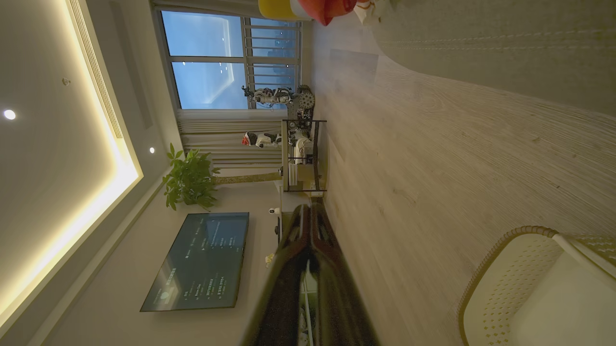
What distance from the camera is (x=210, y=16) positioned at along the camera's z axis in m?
3.26

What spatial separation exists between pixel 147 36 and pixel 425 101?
3.60 metres

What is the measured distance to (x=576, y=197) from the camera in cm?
39.0

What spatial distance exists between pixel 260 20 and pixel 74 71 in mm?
2280

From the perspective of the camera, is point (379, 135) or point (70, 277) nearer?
point (379, 135)

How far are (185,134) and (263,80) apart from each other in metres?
1.49

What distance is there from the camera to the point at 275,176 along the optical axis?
10.531ft

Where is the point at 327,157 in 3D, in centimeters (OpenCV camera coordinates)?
(20.3, -16.9, 255.6)

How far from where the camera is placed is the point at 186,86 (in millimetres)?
3675

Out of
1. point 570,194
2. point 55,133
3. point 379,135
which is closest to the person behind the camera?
point 570,194

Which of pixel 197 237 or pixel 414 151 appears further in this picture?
pixel 197 237

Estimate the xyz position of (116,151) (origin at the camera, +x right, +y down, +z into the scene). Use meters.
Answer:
(-2.269, -0.275, 2.839)

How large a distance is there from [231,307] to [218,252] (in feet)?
1.99

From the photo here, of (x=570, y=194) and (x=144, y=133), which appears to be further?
(x=144, y=133)

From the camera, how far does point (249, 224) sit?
2.80 metres

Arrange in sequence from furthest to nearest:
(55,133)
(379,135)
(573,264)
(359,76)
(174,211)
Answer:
1. (174,211)
2. (55,133)
3. (359,76)
4. (379,135)
5. (573,264)

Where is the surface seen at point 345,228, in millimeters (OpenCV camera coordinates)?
(296, 432, 1918)

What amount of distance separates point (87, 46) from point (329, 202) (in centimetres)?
285.1

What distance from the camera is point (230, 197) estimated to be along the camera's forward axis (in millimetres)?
3245

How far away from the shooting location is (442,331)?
2.482 feet

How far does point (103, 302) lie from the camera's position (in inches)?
78.91

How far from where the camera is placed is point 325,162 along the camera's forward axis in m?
2.62

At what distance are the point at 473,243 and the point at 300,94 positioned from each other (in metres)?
3.02
